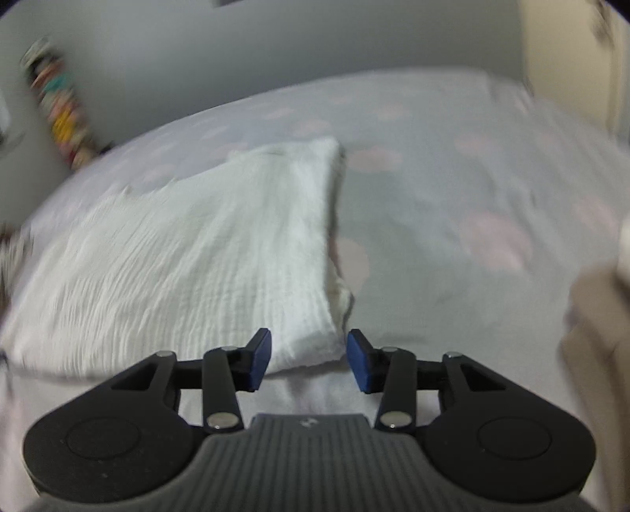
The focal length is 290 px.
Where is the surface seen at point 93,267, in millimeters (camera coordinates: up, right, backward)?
(-4, -271, -296)

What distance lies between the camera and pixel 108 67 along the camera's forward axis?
1.256m

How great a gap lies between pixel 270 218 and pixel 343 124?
26.5 centimetres

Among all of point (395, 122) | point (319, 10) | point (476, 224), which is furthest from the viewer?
point (319, 10)

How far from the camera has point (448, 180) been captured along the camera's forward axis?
0.285 metres

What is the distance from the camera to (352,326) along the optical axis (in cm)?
19.2

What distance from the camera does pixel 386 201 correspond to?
279mm

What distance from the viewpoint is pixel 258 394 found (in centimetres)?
17.0

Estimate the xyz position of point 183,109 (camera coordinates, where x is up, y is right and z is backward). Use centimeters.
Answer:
(95.3, -78.8, -152.2)

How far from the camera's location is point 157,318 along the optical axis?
0.752ft

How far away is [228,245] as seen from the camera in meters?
0.279

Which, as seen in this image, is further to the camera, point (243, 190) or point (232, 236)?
point (243, 190)

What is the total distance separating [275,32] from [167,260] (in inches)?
60.53

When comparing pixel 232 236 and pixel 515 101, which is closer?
pixel 232 236

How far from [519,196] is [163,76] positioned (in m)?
1.900

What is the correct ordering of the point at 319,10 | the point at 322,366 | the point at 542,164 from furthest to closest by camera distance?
the point at 319,10, the point at 542,164, the point at 322,366

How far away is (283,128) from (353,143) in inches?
7.10

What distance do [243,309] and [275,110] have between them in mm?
573

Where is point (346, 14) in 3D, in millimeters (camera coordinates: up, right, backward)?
(1299, 187, -1120)

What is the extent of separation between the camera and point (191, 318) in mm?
223

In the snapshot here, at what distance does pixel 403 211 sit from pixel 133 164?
67.2cm

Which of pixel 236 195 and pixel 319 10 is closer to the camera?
pixel 236 195

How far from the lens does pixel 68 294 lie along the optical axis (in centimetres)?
27.5
